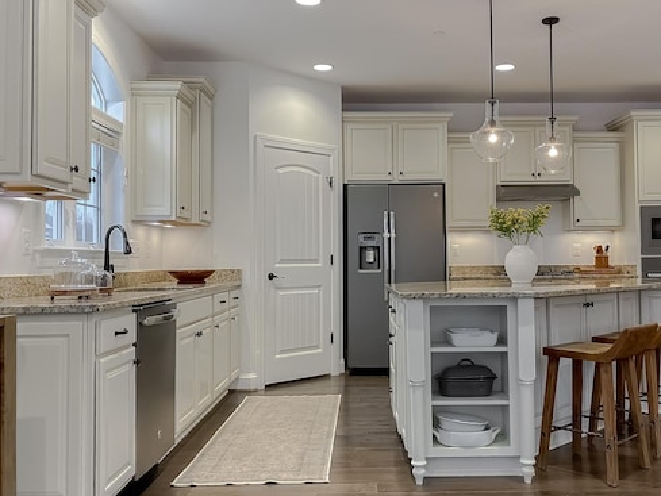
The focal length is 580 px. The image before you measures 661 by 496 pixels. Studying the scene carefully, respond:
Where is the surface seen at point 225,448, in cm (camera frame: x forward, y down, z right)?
(338, 115, -60)

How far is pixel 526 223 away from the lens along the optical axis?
3.22 m

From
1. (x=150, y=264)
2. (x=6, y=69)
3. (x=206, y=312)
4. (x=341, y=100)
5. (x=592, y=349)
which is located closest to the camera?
(x=6, y=69)

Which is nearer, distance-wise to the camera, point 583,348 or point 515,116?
point 583,348

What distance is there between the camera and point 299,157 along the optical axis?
541 cm

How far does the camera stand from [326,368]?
5497 mm

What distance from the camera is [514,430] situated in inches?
110

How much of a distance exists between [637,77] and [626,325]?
3080 mm

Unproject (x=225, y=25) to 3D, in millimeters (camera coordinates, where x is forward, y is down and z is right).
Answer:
(4343, -1631, -766)

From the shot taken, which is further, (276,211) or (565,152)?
(276,211)

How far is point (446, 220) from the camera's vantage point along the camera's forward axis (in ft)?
18.8

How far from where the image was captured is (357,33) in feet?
14.5

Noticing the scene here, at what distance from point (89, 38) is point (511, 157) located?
428cm

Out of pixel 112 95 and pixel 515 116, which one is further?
pixel 515 116

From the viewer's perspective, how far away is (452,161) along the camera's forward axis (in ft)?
19.8

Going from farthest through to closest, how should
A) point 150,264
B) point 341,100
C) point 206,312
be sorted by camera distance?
point 341,100
point 150,264
point 206,312

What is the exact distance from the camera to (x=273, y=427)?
3.74 meters

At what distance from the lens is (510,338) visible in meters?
2.82

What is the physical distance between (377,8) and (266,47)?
1147 millimetres

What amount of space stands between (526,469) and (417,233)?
3.11 meters

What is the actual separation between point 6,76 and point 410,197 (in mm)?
3896

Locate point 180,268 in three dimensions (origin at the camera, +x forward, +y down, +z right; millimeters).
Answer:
(5100, 175, -1282)

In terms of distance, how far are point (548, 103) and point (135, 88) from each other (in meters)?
4.39
